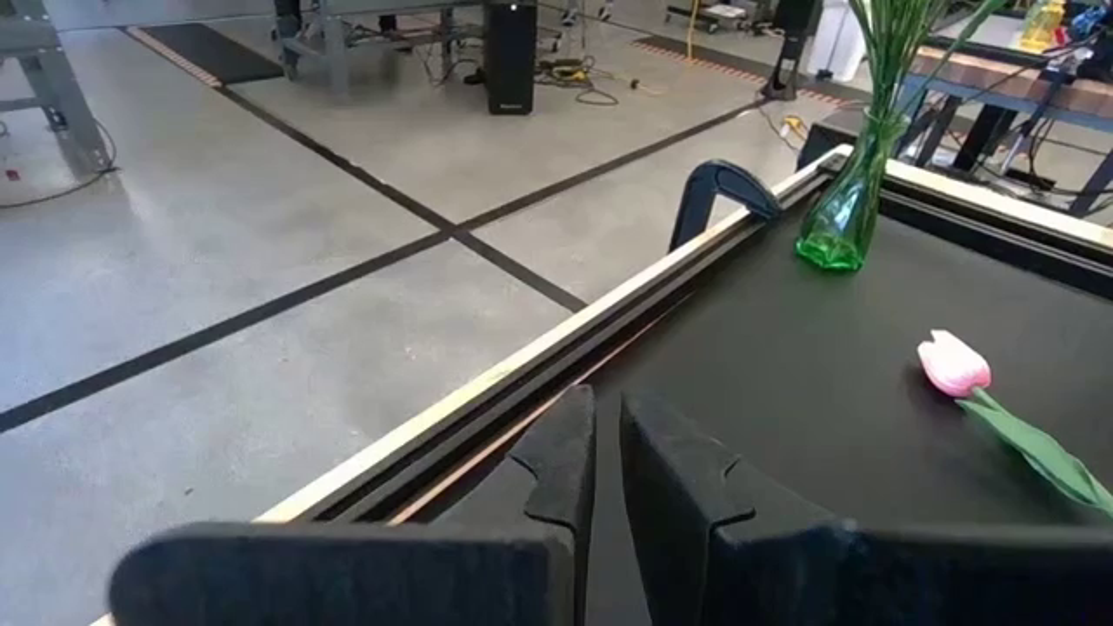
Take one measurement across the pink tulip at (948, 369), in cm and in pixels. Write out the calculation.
Real span ≈ 3.4 cm
Opposite edges: (934, 384), (971, 347)
Apparent span = sqrt((971 - 934)^2 + (384 - 347)^2) = 52 px
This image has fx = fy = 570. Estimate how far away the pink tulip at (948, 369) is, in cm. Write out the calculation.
Depth = focal length * real span / apparent span = 570 * 3.4 / 52 = 37.3 cm
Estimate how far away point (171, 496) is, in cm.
119.7
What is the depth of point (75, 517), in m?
1.146
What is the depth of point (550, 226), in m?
2.252
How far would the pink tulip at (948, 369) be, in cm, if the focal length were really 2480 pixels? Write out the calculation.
Depth = focal length * real span / apparent span = 2480 * 3.4 / 52 = 162.2 cm
